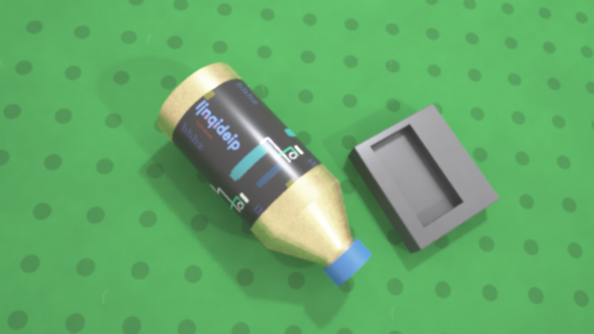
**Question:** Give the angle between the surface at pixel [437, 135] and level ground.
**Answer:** about 0°

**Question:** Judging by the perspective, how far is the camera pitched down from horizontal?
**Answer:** about 72°

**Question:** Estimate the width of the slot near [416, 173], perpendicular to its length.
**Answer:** about 3.6cm

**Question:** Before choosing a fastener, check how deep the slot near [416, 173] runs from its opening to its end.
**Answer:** about 1.0cm

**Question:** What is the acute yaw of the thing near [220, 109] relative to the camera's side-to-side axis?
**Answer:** about 47°

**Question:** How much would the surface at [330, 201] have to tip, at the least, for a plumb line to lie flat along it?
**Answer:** about 50°

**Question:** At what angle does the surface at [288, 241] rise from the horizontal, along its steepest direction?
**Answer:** about 60°

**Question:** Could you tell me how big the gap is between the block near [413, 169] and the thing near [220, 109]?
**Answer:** about 3.0cm

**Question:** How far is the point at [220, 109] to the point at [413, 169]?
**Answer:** about 15.0cm

